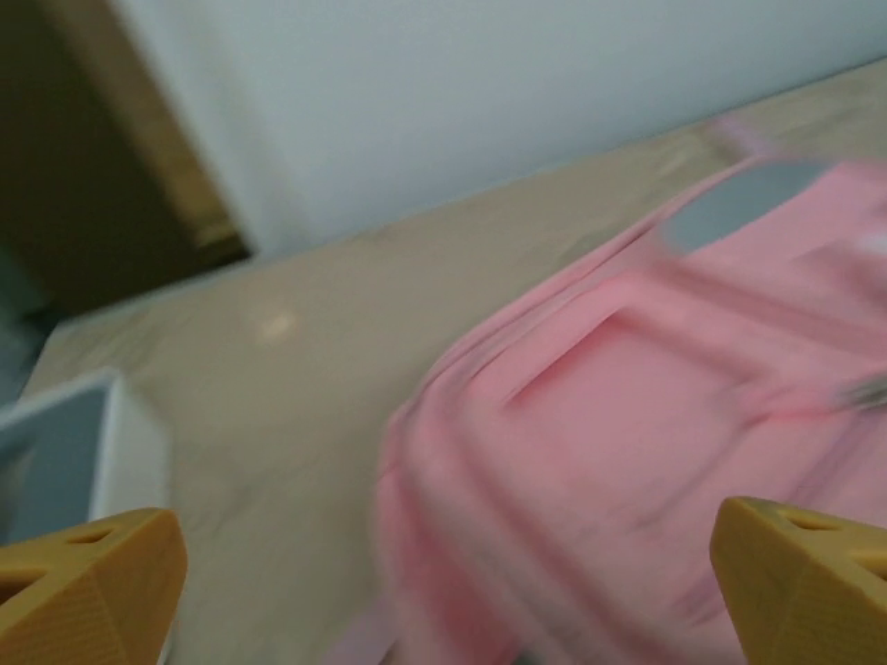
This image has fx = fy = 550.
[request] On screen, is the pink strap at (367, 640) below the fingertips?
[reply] Yes.
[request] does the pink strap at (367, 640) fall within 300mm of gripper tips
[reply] Yes.
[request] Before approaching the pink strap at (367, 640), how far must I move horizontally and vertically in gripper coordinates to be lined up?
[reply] 35mm to the left, 158mm down.
